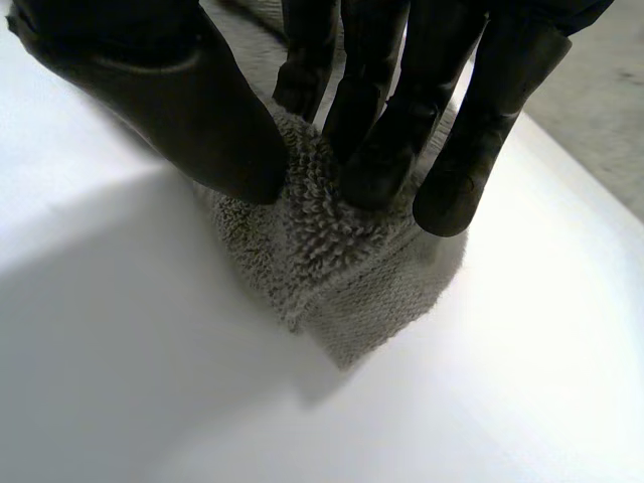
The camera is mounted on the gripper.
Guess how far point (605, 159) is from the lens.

around 21.6 inches

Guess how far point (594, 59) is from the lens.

around 20.1 inches

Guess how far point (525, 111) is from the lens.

around 22.5 inches

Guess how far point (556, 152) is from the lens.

around 21.4 inches

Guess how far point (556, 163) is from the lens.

around 20.7 inches

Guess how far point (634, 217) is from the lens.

around 21.5 inches

